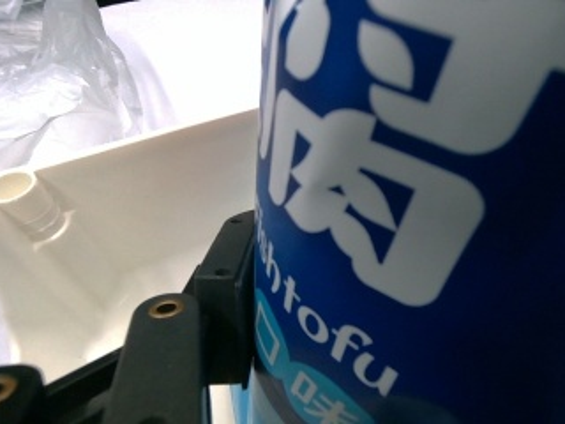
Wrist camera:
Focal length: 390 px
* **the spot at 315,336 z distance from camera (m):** 0.066
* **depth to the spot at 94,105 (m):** 0.200
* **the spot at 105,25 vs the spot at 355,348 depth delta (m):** 0.370
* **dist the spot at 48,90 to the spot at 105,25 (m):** 0.139
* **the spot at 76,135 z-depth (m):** 0.190
